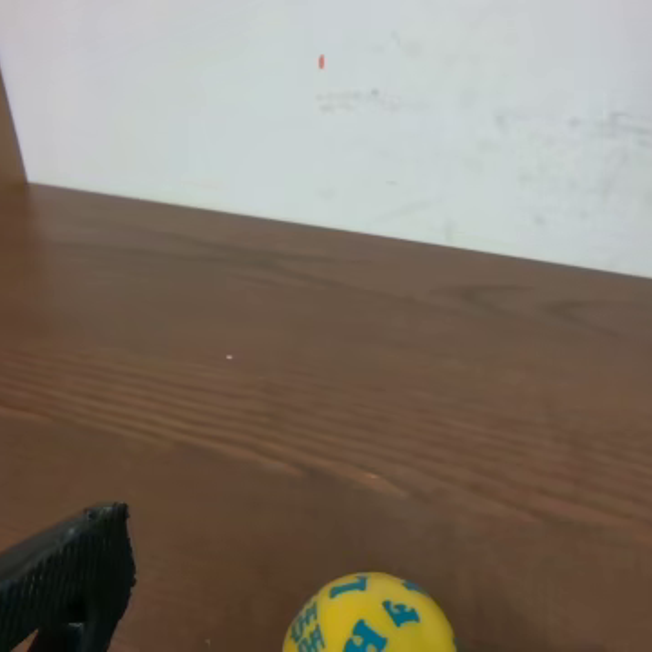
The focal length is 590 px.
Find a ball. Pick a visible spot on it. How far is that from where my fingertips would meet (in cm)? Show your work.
Where the fingertips would meet: pixel (399, 534), depth ≈ 9.5 cm
Ball: pixel (370, 614), depth ≈ 19.3 cm
Ahead = object depth - fingertip depth = 19.3 - 9.5 = 9.8 cm
Right of the fingertips ≈ -1.1 cm
Down from the fingertips ≈ 6.1 cm
Straight-line distance = sqrt(ahead^2 + right^2 + down^2) = sqrt(9.8^2 + (-1.1)^2 + 6.1^2) = 11.6 cm
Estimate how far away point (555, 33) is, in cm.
50.2
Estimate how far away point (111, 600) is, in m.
0.09
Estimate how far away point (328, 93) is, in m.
0.56
